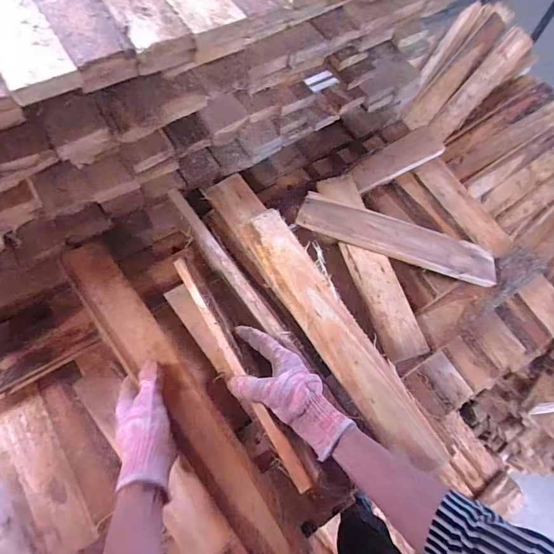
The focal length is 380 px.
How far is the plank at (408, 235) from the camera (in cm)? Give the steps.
Edge pixels: (300, 207), (495, 271)
Physical span ≈ 33.9 cm
Span in the image = sqrt((495 - 300)^2 + (271 - 207)^2) = 205 px
Distance from the camera = focal length * physical span / span in the image = 380 * 33.9 / 205 = 62.8 cm
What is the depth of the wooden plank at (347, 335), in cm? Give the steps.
Edge pixels: (253, 216), (432, 470)
Physical span ≈ 41.7 cm
Span in the image = sqrt((432 - 253)^2 + (470 - 216)^2) = 311 px
Distance from the camera = focal length * physical span / span in the image = 380 * 41.7 / 311 = 51.0 cm
